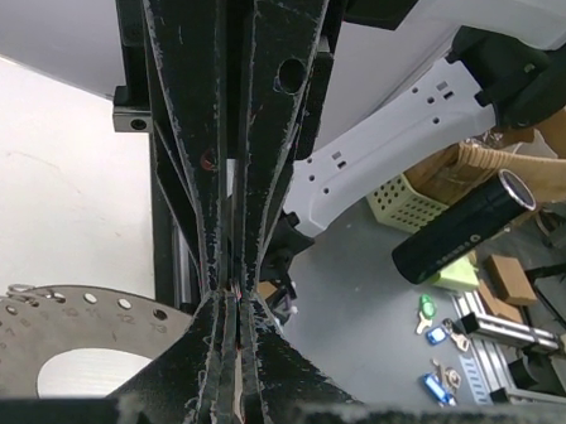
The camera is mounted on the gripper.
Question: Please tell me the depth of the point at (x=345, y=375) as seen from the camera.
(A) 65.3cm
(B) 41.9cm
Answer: A

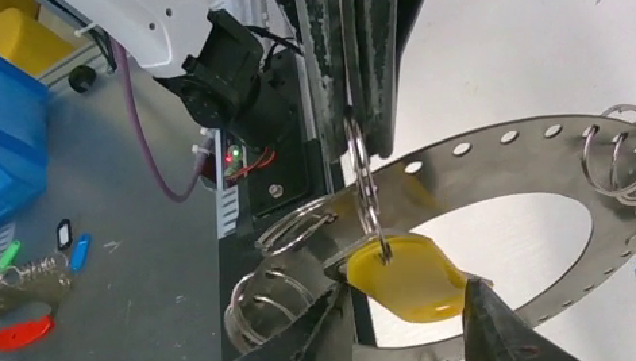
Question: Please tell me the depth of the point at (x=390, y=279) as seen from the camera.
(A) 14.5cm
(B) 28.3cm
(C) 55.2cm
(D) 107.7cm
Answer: A

